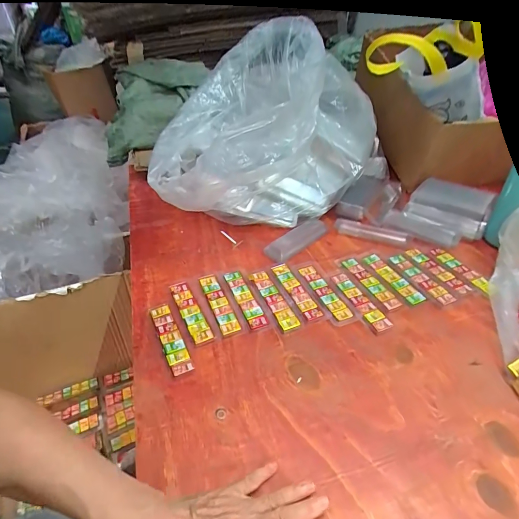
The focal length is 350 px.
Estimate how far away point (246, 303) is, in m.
0.509
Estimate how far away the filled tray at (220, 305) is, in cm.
50.4
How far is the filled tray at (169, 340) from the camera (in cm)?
45.8
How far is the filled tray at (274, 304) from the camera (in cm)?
50.8
